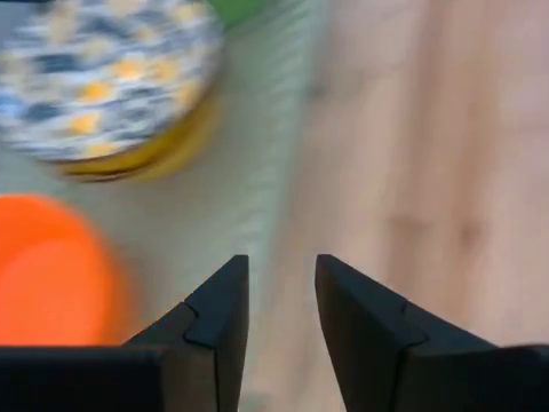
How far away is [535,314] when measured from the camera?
0.297 meters

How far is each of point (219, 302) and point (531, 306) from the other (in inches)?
12.40

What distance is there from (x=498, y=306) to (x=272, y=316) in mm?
182

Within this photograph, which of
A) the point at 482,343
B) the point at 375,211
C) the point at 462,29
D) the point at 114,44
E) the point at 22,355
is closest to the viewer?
the point at 22,355

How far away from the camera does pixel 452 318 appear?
0.306 metres

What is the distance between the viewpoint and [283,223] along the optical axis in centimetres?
35.5

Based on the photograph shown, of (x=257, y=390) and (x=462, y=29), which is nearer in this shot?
(x=257, y=390)

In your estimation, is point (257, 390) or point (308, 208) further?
point (308, 208)

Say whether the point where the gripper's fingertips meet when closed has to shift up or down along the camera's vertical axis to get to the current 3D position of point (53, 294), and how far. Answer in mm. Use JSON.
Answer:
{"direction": "down", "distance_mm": 29}

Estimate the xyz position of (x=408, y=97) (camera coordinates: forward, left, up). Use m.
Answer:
(0.376, -0.132, 0.107)

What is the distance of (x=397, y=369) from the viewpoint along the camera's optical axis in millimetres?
61

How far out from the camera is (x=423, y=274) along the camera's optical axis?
32.0 centimetres

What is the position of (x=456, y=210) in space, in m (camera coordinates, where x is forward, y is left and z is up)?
(0.333, -0.159, -0.004)

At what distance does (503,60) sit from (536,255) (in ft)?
0.629

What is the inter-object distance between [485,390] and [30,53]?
0.882 ft

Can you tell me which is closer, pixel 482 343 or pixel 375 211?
pixel 482 343

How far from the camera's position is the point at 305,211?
35.5 cm

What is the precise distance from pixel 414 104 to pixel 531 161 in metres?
0.112

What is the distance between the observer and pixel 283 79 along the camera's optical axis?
0.245m

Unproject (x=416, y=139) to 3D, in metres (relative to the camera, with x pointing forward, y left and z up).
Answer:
(0.360, -0.134, 0.063)

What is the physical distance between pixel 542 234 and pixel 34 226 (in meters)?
0.376

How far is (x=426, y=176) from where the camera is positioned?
34.7 cm

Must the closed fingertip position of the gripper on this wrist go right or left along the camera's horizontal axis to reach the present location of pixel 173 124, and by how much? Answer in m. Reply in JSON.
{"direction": "left", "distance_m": 0.056}

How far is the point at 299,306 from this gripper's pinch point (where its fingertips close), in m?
0.229

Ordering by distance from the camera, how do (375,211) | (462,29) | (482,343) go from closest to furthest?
1. (482,343)
2. (375,211)
3. (462,29)

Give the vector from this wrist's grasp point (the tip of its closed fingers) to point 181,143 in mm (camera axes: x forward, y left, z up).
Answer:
(95, 55, 55)

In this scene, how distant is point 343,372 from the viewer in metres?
0.085
